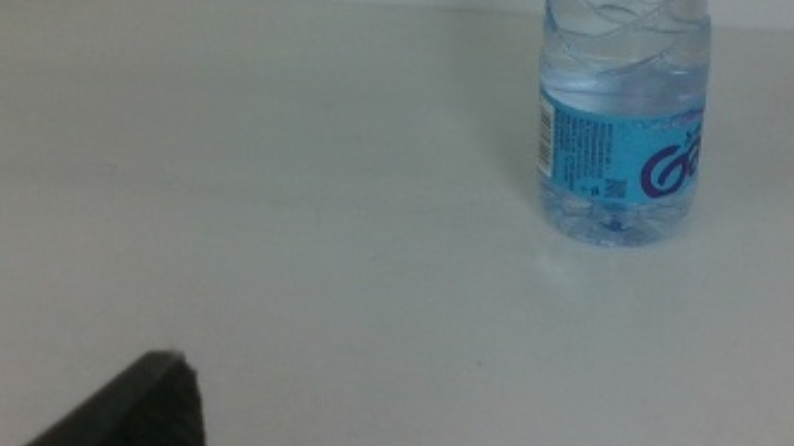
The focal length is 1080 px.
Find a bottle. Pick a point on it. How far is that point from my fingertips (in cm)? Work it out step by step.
Where the fingertips would meet: at (525, 424), depth ≈ 11.9 cm
Bottle: at (625, 1), depth ≈ 38.0 cm
Ahead = object depth - fingertip depth = 38.0 - 11.9 = 26.1 cm
Right of the fingertips ≈ 5.0 cm
Down from the fingertips ≈ -7.9 cm
Total distance = sqrt(ahead^2 + right^2 + down^2) = sqrt(26.1^2 + 5.0^2 + (-7.9)^2) = 27.7 cm
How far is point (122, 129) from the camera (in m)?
0.524
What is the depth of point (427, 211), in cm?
45.9
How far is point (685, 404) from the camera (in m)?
0.356
